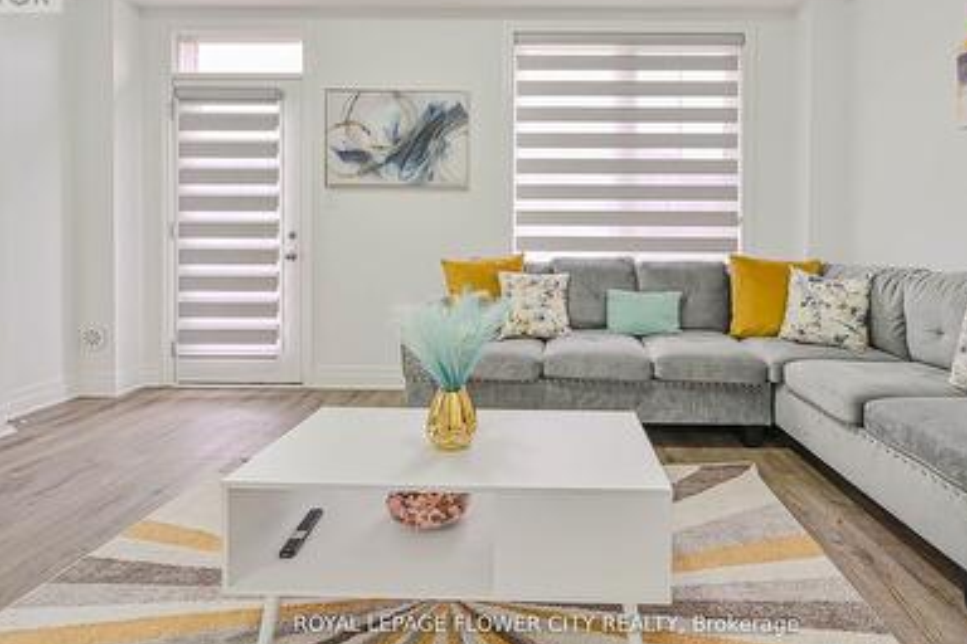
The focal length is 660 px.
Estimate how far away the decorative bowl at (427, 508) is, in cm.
176.6
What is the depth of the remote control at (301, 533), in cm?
168.0
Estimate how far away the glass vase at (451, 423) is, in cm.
184.6
